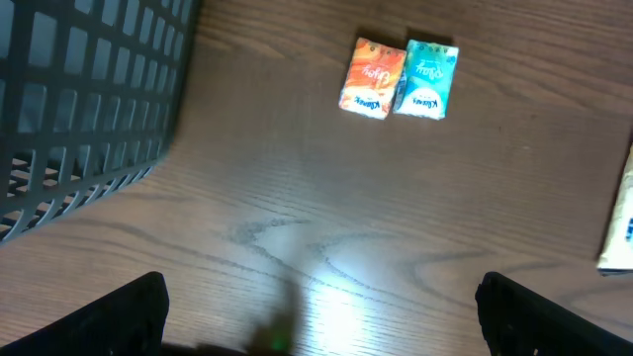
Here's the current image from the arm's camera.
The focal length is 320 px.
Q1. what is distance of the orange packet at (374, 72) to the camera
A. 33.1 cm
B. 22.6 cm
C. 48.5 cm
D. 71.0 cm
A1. A.

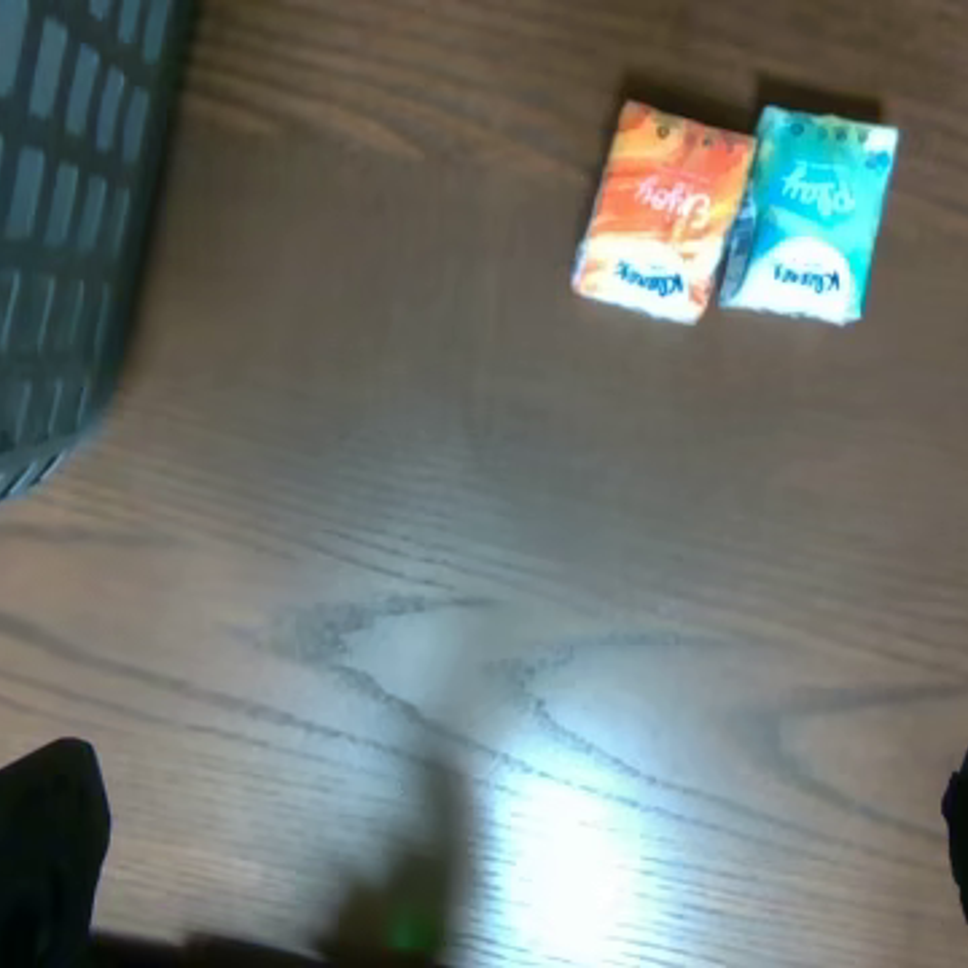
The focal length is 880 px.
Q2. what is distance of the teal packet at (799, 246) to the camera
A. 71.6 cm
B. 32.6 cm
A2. B.

